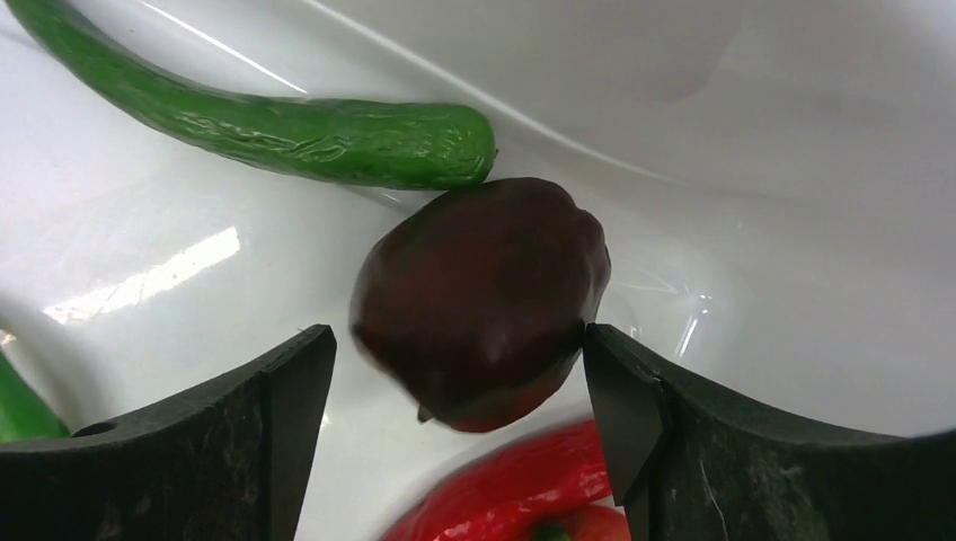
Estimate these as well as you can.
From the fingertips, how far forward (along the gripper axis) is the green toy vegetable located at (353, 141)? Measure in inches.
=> Around 1.8 inches to go.
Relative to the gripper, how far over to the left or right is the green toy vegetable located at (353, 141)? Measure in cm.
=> Around 3.2 centimetres to the left.
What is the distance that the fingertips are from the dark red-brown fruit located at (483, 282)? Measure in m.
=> The dark red-brown fruit located at (483, 282) is 0.026 metres away.
